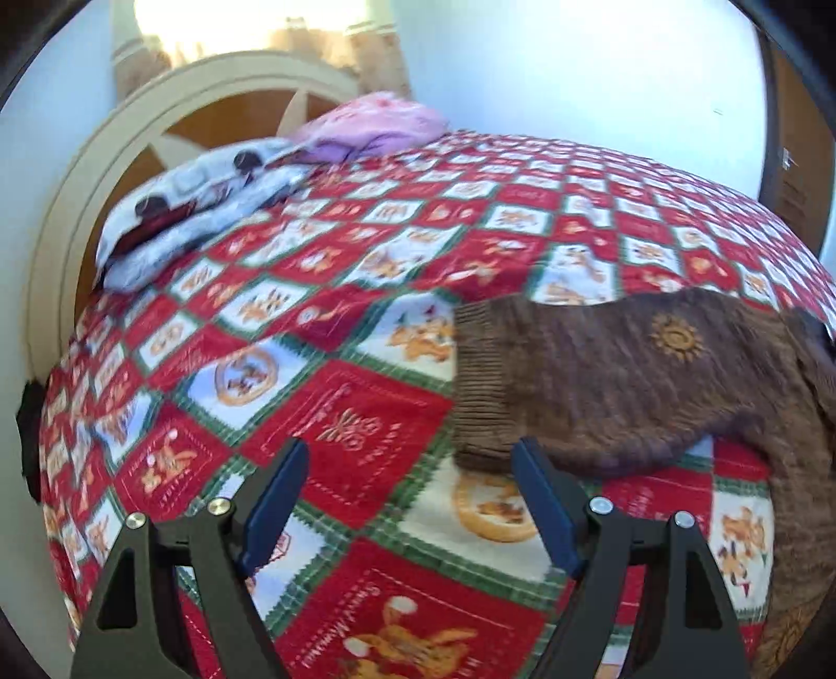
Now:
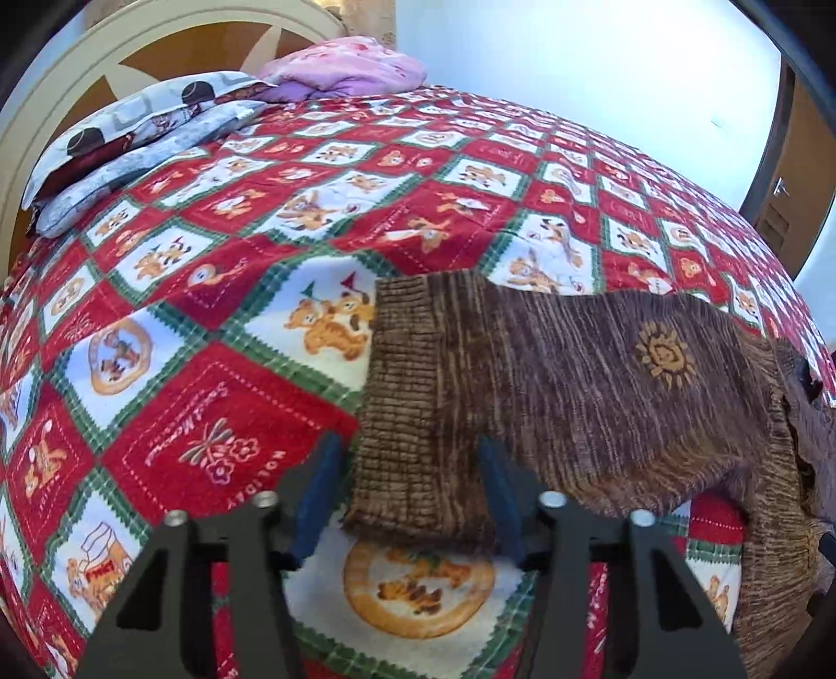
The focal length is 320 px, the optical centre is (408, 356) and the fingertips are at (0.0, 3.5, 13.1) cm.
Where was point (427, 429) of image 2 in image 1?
[502, 398]
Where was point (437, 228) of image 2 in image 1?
[487, 267]
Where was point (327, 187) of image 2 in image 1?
[393, 243]
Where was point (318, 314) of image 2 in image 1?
[412, 335]
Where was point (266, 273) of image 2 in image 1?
[367, 310]
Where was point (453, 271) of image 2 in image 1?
[506, 296]
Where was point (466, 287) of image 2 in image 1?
[517, 307]
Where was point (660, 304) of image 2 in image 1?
[670, 300]
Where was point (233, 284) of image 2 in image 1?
[342, 319]
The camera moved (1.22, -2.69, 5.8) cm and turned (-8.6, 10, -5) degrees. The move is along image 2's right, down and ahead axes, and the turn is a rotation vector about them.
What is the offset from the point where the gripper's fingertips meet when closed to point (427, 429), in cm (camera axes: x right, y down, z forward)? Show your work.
Match in image 1: (502, 398)
Lens distortion: small
With the camera's turn undone = (502, 398) rotated by (8.6, -10, 5) degrees = (441, 354)
Disparity in y = 354 - 429 = -75 px
Pixels from centre = 354 - 356 = -2 px
Depth = (focal length * move down - pixels from centre * move ahead) / disparity = (320 * (-2.69) - (-2) * 5.8) / (-75) = (-860.8 - (-11.6)) / (-75) = -849.2 / (-75) = 11.3 cm
Right of the camera = (x - centre x) * depth / focal length = (427 - 408) * 11.3 / 320 = 0.7 cm
Down from the camera = (y - centre y) * depth / focal length = (429 - 356) * 11.3 / 320 = 2.6 cm
Offset = (right, down, depth) - fingertips = (0.7, 2.6, 11.3) - (0.0, 3.5, 13.1) = (0.7, -0.9, -1.8) cm
Is that point where the fingertips would close? maybe
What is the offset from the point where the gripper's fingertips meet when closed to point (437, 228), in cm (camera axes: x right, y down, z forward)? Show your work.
Match in image 1: (487, 267)
Lens distortion: small
With the camera's turn undone = (487, 267) rotated by (8.6, -10, 5) degrees = (442, 221)
Disparity in y = 221 - 228 = -7 px, too small to triangulate
Estimated depth: about 20.8 cm
Right of the camera: about 2.0 cm
Down from the camera: about -8.8 cm
Offset = (right, down, depth) - fingertips = (2.0, -8.8, 20.8) - (0.0, 3.5, 13.1) = (2.0, -12.3, 7.7) cm
Is that point where the fingertips would close? no
